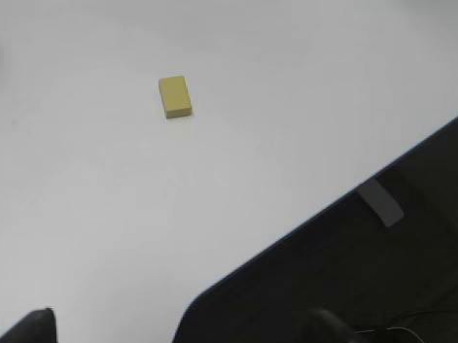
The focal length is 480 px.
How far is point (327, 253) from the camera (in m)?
1.048
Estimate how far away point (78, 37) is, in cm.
41.5
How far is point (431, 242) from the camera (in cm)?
105.5
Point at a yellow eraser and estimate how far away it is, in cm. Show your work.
Pixel: (174, 92)
Opposite edges: (163, 99), (187, 94)
Size in pixels = √((187 - 163)² + (99 - 94)²) = 25 px
Actual size ≈ 2.0 cm
Distance = focal length × actual size / size in pixels = 480 × 2.0 / 25 = 38.4 cm
